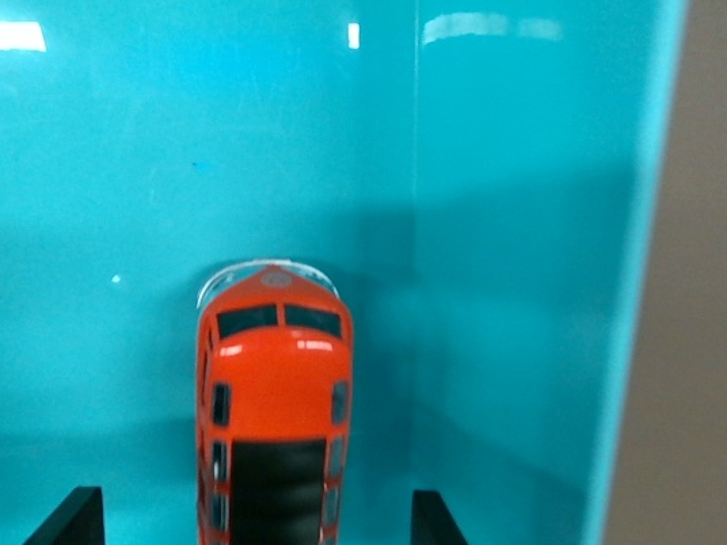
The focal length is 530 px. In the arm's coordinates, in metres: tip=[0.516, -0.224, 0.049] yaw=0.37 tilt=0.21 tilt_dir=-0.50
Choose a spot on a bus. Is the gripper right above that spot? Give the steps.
Bus: at (273, 457)
Where the gripper would land: (261, 502)
Error right in the image ≈ 0.004 m
Error up in the image ≈ 0.018 m
Image right, in the arm's axes = (cos(yaw), sin(yaw)) = (cos(0.37), sin(0.37)) = (0.932, 0.362)
Image up, in the arm's axes = (-sin(yaw), cos(yaw)) = (-0.362, 0.932)
Move = error right × image right + error up × image up = 0.004 × (0.932, 0.362) + 0.018 × (-0.362, 0.932) = (-0.003, 0.018) m
New position = tip + move = (0.516, -0.224) + (-0.003, 0.018) = (0.513, -0.206) m
Length of the move = √((-0.003)² + 0.018²) = 0.018 m
Lined up (within 0.02 m)? 0.018 < 0.02, so yes
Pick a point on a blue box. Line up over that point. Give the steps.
Blue box: at (22, 255)
Where the gripper would land: (261, 502)
Error right in the image ≈ -0.077 m
Error up in the image ≈ 0.072 m
Image right, in the arm's axes = (cos(yaw), sin(yaw)) = (cos(0.37), sin(0.37)) = (0.932, 0.362)
Image up, in the arm's axes = (-sin(yaw), cos(yaw)) = (-0.362, 0.932)
Move = error right × image right + error up × image up = -0.077 × (0.932, 0.362) + 0.072 × (-0.362, 0.932) = (-0.098, 0.039) m
New position = tip + move = (0.516, -0.224) + (-0.098, 0.039) = (0.418, -0.185) m
Length of the move = √((-0.098)² + 0.039²) = 0.105 m
Lined up to begin with (within 0.02 m)? 0.105 ≥ 0.02, so no
